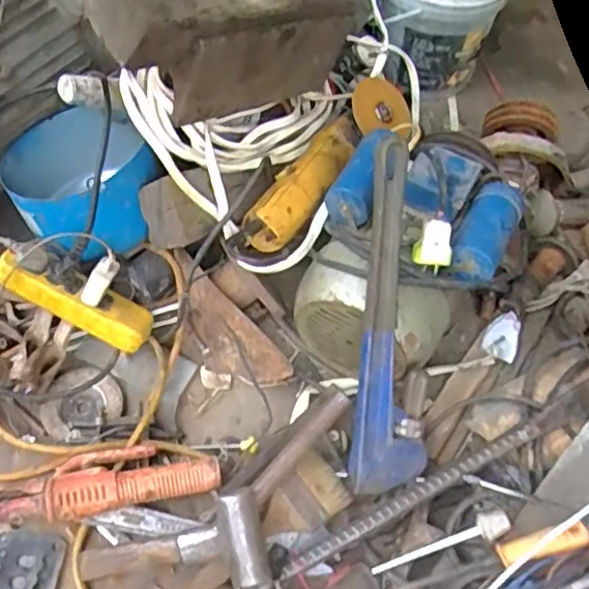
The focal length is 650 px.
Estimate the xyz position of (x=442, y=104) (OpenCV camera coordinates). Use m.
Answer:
(0.262, -0.338, 1.184)

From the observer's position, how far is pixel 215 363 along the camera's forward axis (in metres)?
0.842

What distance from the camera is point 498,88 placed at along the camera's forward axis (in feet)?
4.047

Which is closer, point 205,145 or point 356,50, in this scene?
point 205,145

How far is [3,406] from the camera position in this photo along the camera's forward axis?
0.776 metres

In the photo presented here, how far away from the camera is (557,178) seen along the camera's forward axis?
38.75 inches

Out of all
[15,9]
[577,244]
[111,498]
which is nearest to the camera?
[111,498]

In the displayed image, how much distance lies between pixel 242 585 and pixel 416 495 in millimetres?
205

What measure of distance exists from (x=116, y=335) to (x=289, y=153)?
0.326 meters

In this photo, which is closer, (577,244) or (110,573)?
(110,573)

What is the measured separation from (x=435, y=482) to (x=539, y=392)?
17.5 cm

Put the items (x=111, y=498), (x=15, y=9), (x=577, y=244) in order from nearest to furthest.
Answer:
(x=111, y=498) → (x=15, y=9) → (x=577, y=244)

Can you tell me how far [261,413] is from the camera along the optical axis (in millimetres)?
802

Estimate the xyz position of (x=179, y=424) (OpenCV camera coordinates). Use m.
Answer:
(-0.142, 0.161, 0.799)

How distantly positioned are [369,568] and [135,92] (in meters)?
0.596

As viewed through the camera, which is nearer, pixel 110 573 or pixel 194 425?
pixel 110 573

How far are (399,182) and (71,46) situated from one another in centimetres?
49.9

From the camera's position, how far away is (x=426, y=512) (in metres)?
0.733

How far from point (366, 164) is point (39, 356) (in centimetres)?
44.8

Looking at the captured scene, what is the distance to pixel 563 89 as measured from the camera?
1245 mm

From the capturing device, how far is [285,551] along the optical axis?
0.710 metres

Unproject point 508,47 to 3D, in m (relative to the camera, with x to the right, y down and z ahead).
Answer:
(0.418, -0.484, 1.314)

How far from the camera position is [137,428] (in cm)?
74.6
